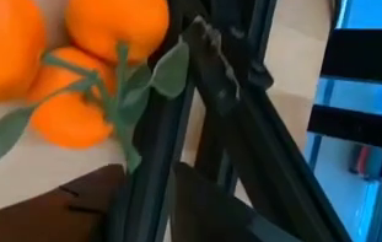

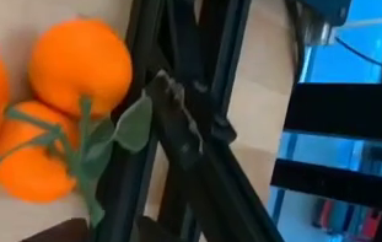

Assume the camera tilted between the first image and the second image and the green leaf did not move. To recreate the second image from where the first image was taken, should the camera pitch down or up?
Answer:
Up.
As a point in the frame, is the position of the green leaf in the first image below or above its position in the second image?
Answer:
Above.
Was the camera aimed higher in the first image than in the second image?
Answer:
No.
